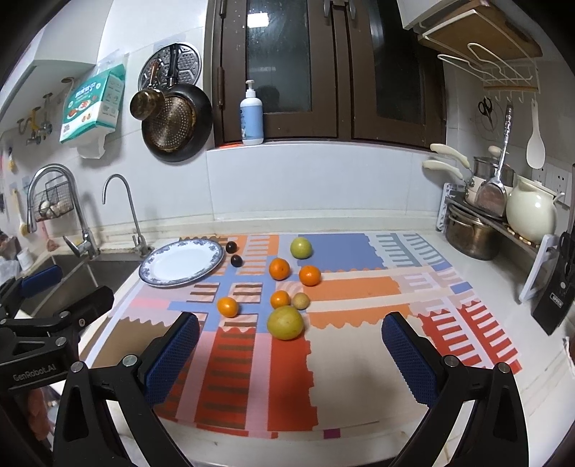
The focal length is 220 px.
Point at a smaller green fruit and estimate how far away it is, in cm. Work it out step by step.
Location: (300, 248)
Edges: (301, 236), (301, 259)
Apparent size = 259 - 236 = 23 px
True size ≈ 4.9 cm
Distance from the camera = focal length * true size / apparent size = 220 * 4.9 / 23 = 46.9 cm
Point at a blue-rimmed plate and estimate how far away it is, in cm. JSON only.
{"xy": [178, 263], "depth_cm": 48.2}
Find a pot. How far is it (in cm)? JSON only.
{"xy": [476, 239], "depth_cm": 44.1}
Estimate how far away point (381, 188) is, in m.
0.586
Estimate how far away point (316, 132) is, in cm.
57.4
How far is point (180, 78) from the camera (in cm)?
41.8
